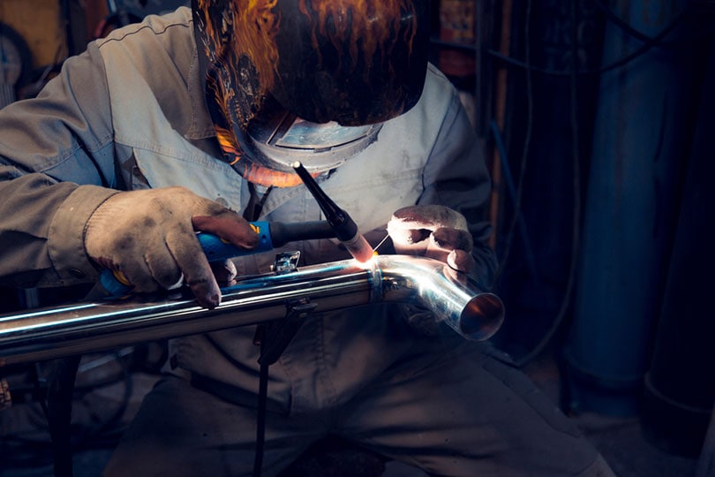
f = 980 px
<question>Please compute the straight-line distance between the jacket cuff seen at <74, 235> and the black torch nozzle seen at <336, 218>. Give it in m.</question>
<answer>approx. 0.270 m</answer>
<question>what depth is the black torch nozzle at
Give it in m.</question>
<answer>approx. 0.986 m</answer>
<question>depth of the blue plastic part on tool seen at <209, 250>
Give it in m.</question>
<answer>approx. 0.978 m</answer>
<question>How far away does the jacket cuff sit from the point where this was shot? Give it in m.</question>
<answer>approx. 1.002 m</answer>
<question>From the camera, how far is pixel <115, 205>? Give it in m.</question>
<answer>approx. 0.996 m</answer>
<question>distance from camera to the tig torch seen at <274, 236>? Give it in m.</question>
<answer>approx. 0.972 m</answer>
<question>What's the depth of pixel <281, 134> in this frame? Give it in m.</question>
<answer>approx. 1.093 m</answer>
